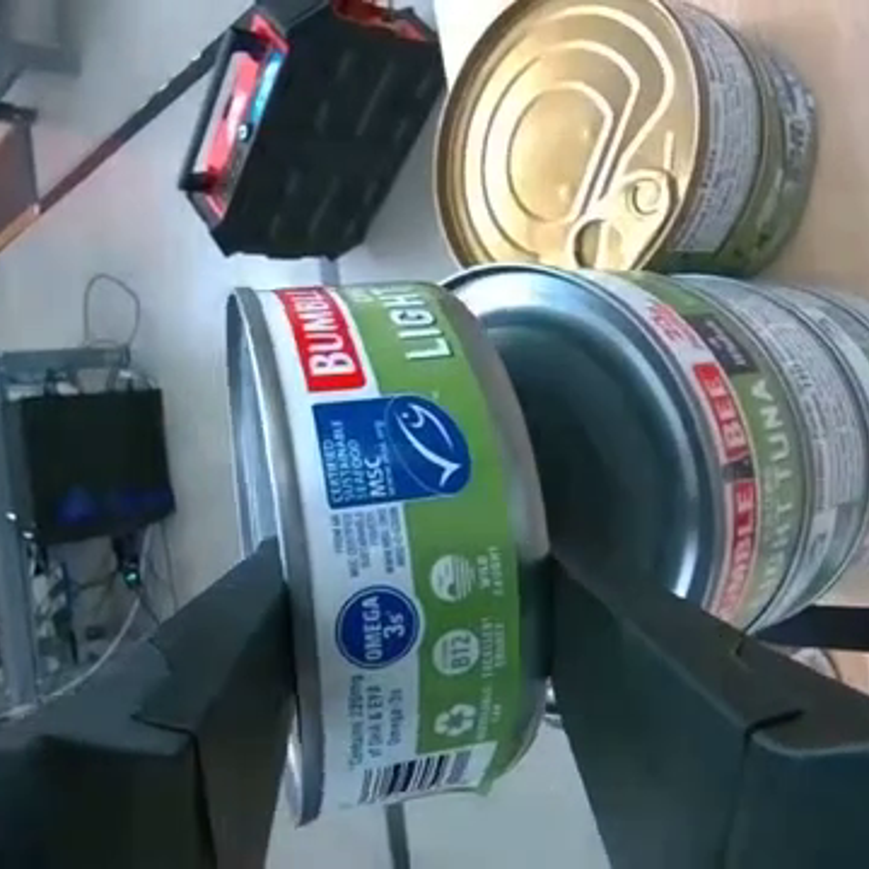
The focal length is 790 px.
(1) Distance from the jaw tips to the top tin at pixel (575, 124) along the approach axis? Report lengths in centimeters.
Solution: Around 11.7 cm forward.
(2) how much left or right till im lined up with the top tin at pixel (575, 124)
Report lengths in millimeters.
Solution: Estimate: 45 mm right.
